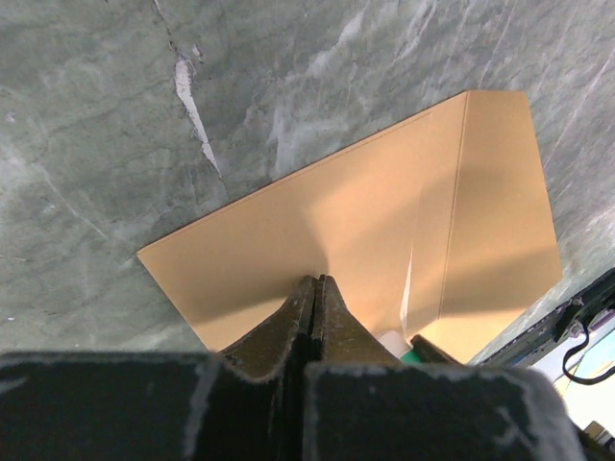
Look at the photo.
In terms of distance to the camera, between the spot at pixel (x=429, y=137) and the spot at pixel (x=258, y=181) the larger belongs to the spot at pixel (x=429, y=137).
In this photo, of the envelope at (x=312, y=211) and the spot at pixel (x=244, y=134), the more distant one is the envelope at (x=312, y=211).
In the real scene, the spot at pixel (x=244, y=134) and the envelope at (x=312, y=211) are separated by 4 cm, point to point.
The distance from the spot at pixel (x=429, y=137) to the spot at pixel (x=360, y=83) is 4 cm.
Looking through the camera, the spot at pixel (x=406, y=335) is about 22 cm away.
The range from the camera to the spot at pixel (x=410, y=45) is 11 cm.
The Euclidean distance from the spot at pixel (x=258, y=181) to the spot at pixel (x=149, y=436) measures 9 cm.
The spot at pixel (x=360, y=83) lies at roughly 11 cm from the camera.
